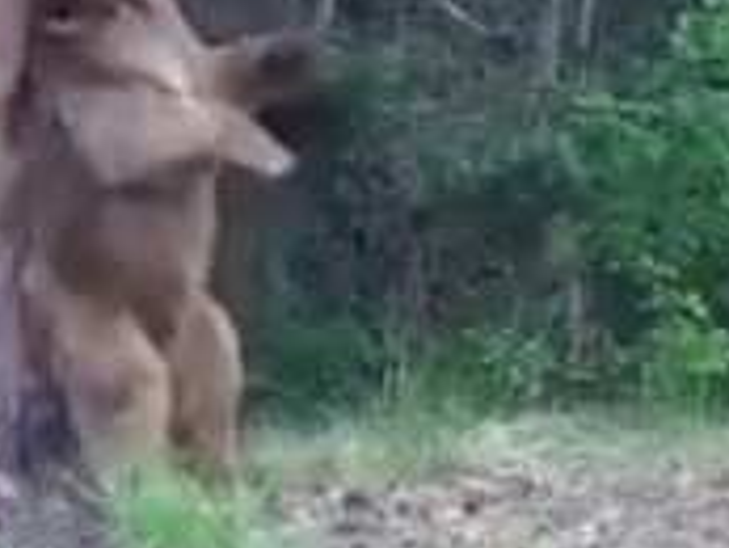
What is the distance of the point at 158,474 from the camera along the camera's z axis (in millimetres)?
12571

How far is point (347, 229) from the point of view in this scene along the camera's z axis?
21.9 metres

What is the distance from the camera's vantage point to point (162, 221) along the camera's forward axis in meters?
12.6

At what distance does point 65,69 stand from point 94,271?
1.61 ft

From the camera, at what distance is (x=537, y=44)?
22.7 m

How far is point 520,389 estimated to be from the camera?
1858 centimetres

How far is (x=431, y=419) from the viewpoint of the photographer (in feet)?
47.2

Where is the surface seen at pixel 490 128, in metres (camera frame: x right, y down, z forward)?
(0.51, -0.59, 21.42)

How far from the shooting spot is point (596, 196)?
2101 centimetres

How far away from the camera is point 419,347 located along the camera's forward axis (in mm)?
20578

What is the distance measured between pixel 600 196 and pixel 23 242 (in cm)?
845

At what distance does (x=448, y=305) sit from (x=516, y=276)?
41cm

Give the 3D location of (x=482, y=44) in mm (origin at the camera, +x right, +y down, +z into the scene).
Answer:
(506, -988, 22833)

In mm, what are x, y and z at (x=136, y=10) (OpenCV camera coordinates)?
(-544, -631, 12662)

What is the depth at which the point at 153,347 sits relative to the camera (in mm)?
12695
